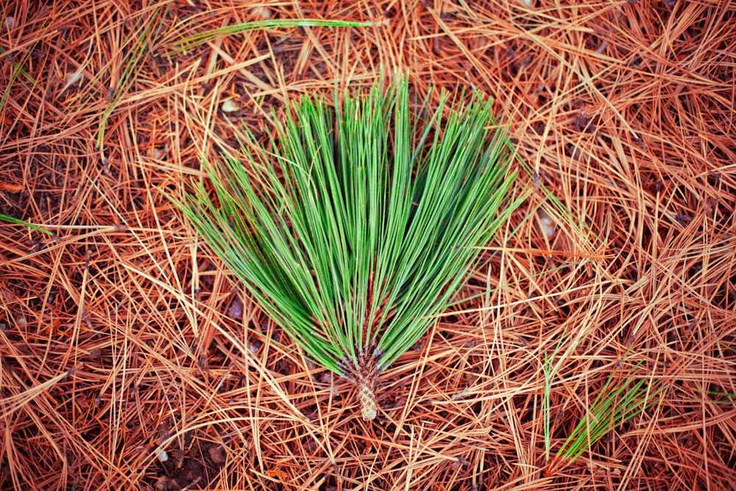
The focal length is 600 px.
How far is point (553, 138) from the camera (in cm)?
38.8
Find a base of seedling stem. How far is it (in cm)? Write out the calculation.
Position in the image: (365, 380)
Opposite edges: (362, 351), (369, 420)
Span in pixels = √((369 − 362)² + (420 − 351)²) = 69 px
Physical span ≈ 4.0 cm
Depth = focal length × physical span ÷ span in pixels = 600 × 4.0 ÷ 69 = 34.8 cm
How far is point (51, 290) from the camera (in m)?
0.378
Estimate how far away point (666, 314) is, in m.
0.377
